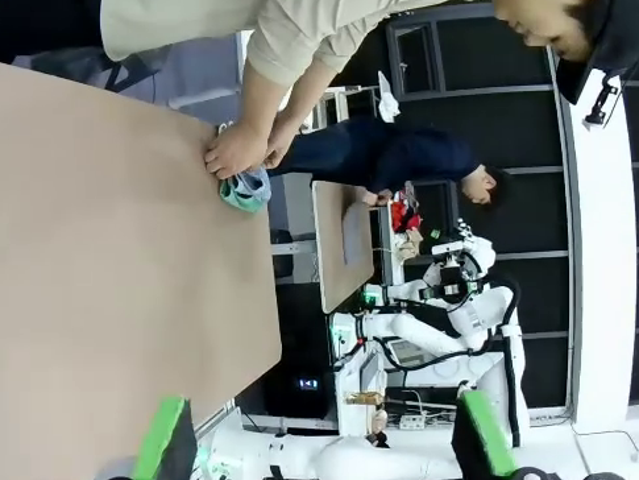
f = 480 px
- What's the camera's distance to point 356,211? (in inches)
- 111.2 in
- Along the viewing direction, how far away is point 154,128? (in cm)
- 79.2 cm
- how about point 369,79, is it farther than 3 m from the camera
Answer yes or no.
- yes
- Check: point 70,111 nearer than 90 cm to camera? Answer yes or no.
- yes
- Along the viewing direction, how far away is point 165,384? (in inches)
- 29.8 in
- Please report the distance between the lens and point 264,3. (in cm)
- 71.7 cm
